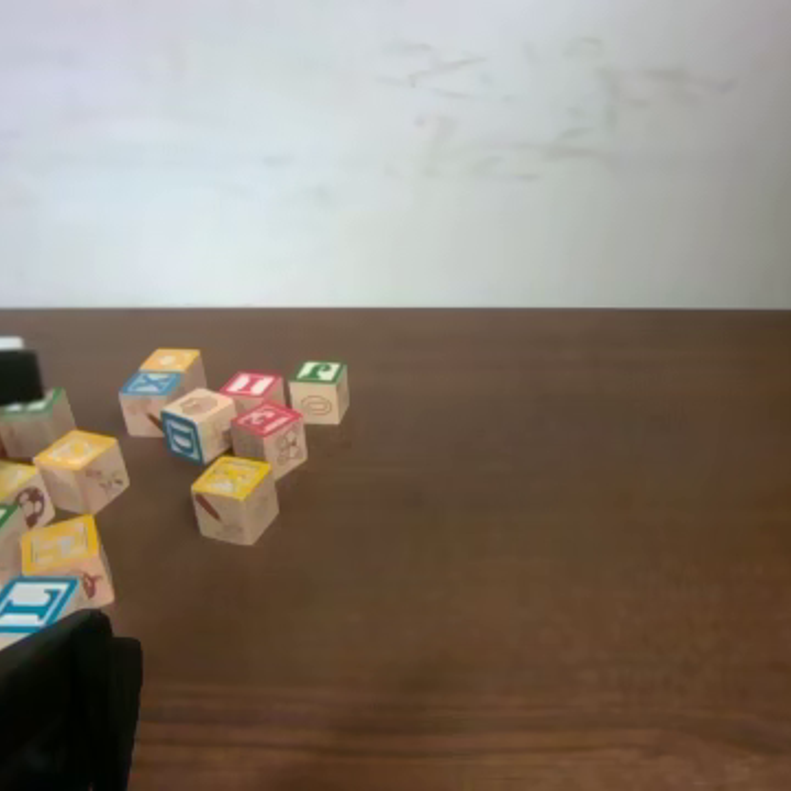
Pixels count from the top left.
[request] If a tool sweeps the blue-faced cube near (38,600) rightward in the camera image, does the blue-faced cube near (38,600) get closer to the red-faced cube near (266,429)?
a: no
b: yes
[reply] b
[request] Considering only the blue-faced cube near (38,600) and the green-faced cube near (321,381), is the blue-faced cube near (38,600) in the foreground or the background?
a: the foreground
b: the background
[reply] a
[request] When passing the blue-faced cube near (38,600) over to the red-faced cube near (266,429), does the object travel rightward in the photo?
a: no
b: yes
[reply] b
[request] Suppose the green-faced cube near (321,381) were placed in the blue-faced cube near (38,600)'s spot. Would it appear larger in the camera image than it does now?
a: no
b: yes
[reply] b
